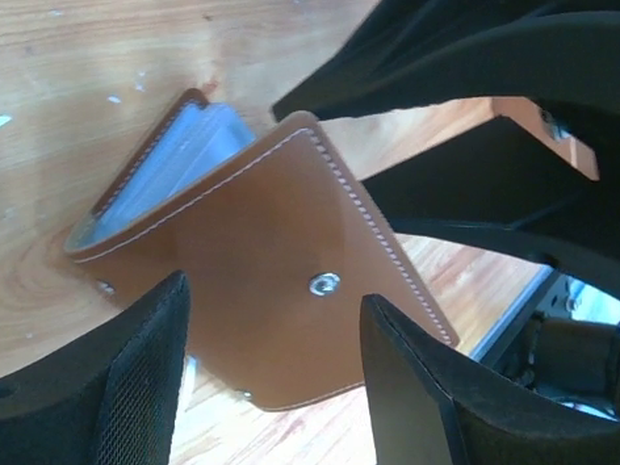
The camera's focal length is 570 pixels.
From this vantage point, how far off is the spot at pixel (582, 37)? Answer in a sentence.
The camera sees the spot at pixel (582, 37) at a depth of 11.6cm.
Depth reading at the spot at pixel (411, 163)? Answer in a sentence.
From where the picture was taken, the spot at pixel (411, 163) is about 21.3cm away.
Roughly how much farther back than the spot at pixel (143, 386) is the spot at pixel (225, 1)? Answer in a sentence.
The depth offset of the spot at pixel (225, 1) relative to the spot at pixel (143, 386) is 11.7cm.
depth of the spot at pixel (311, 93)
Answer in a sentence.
The distance between the lens and the spot at pixel (311, 93) is 18.2cm.
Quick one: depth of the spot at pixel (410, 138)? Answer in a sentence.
The spot at pixel (410, 138) appears at a camera distance of 31.9cm.
